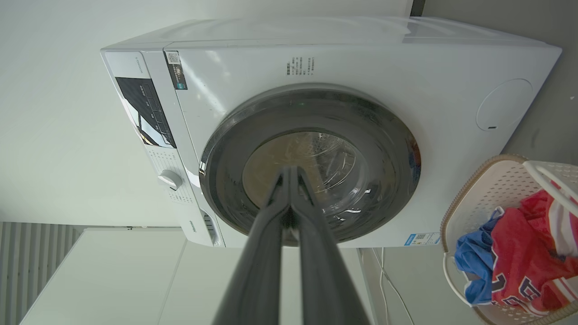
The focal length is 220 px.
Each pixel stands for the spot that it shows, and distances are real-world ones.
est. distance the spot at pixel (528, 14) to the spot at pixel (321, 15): 23.8 in.
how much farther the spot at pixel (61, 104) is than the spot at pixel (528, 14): 26.4 in.
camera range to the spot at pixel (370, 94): 16.0 in.
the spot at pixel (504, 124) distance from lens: 17.7 in.
